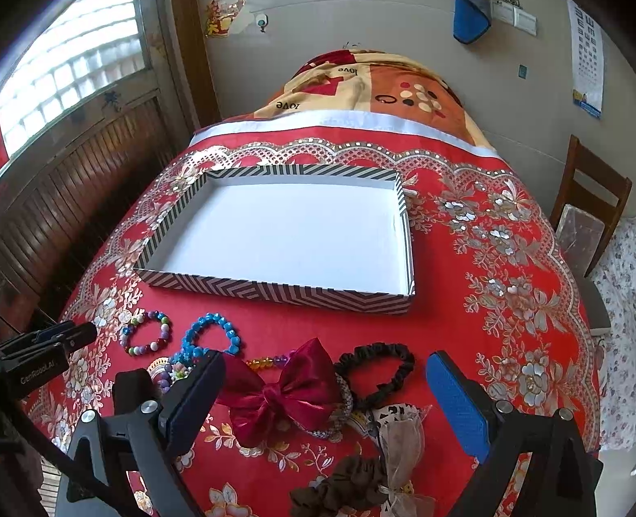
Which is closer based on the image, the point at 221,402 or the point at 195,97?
the point at 221,402

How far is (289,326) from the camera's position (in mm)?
239

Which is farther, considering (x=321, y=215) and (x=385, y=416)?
(x=321, y=215)

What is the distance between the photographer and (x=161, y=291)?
0.281 metres

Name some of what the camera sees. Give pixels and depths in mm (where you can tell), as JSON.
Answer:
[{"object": "blue bead bracelet", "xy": [213, 335]}, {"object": "window", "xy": [62, 66]}, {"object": "black scrunchie", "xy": [375, 371], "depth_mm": 203}, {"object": "brown scrunchie", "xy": [341, 487], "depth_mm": 117}, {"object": "striped wall", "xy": [280, 290], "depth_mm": 233}, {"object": "wooden chair", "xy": [594, 204]}]

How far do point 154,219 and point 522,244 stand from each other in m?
0.631

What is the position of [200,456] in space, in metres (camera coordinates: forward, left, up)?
(0.154, 0.108, -0.174)

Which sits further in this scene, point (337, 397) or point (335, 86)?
point (335, 86)

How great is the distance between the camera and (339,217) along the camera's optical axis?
34.1 centimetres

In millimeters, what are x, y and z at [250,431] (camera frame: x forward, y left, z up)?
(154, 53, -131)

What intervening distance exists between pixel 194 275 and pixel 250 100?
2.573 feet

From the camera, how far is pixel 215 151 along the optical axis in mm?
486

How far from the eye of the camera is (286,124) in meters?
0.480

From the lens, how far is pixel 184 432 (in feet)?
0.197

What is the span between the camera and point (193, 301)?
0.266 metres

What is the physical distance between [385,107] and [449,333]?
467 millimetres

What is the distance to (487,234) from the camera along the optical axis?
1.017ft

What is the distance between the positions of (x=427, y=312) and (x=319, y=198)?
229 millimetres
